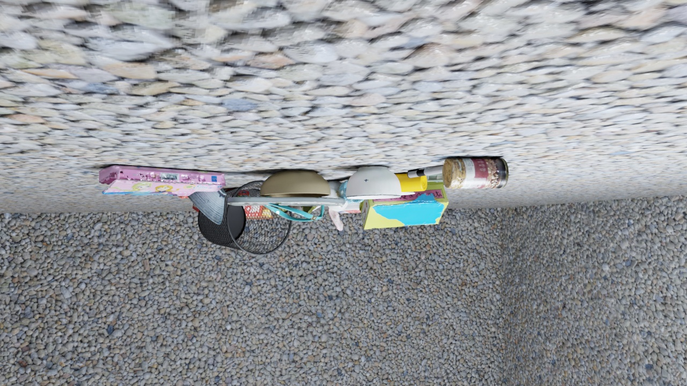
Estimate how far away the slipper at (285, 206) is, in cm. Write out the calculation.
Edges: (227, 204), (344, 204)
True size across the view ≈ 25.2 cm
Size in pixels = 344 - 227 = 117 px
Focal length ≈ 490 px
Distance = focal length · true size / size in pixels = 490 · 25.2 / 117 = 105.5 cm
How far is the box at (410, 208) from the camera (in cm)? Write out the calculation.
Edges: (361, 208), (448, 202)
True size across the view ≈ 23.6 cm
Size in pixels = √((448 - 361)² + (208 - 202)²) = 87 px
Distance = focal length · true size / size in pixels = 490 · 23.6 / 87 = 132.9 cm
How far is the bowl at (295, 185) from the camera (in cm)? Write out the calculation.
Edges: (260, 186), (330, 187)
True size across the view ≈ 14.8 cm
Size in pixels = √((330 - 260)² + (187 - 186)²) = 70 px
Distance = focal length · true size / size in pixels = 490 · 14.8 / 70 = 103.6 cm
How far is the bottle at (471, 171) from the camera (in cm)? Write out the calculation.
Edges: (442, 173), (508, 172)
True size across the view ≈ 12.1 cm
Size in pixels = √((508 - 442)² + (173 - 172)²) = 66 px
Distance = focal length · true size / size in pixels = 490 · 12.1 / 66 = 89.8 cm
